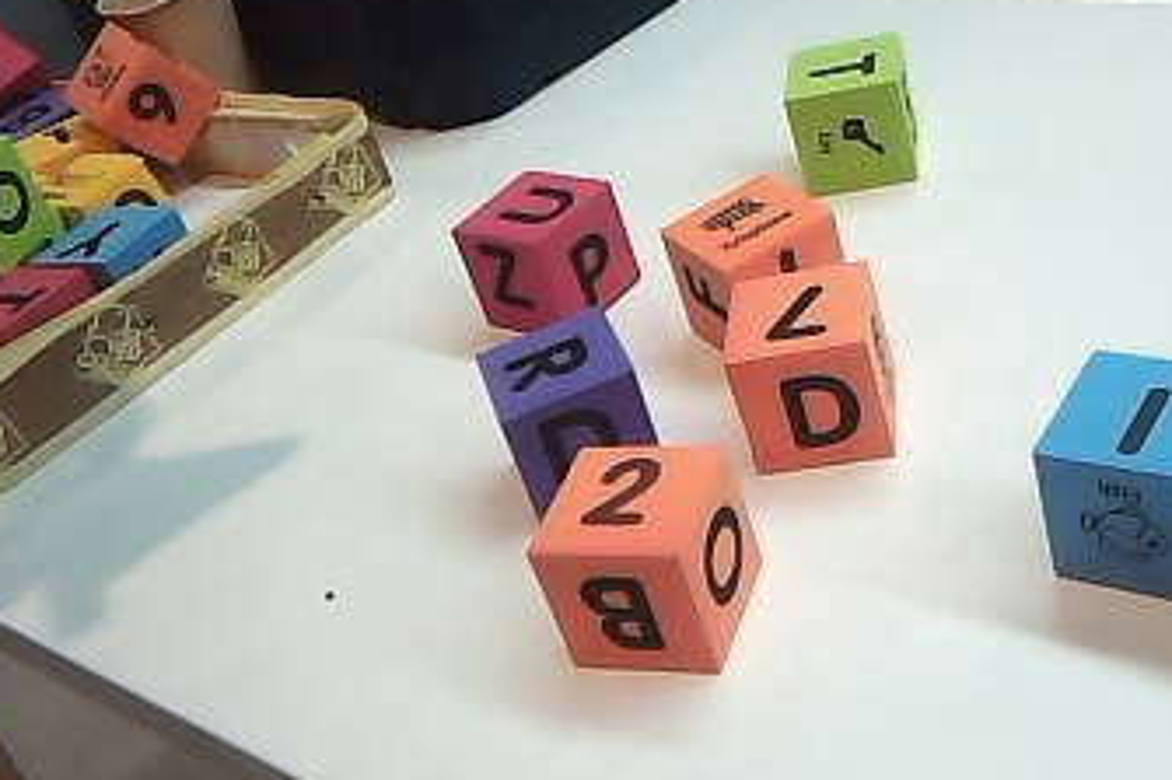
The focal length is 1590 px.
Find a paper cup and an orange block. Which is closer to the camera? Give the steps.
Paper cup: pixel (173, 5), depth ≈ 91.7 cm
Orange block: pixel (645, 550), depth ≈ 47.2 cm
Compare the depths: 47.2 < 91.7
Closer: orange block
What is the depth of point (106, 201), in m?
0.820
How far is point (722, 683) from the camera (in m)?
0.491
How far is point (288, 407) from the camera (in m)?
0.691
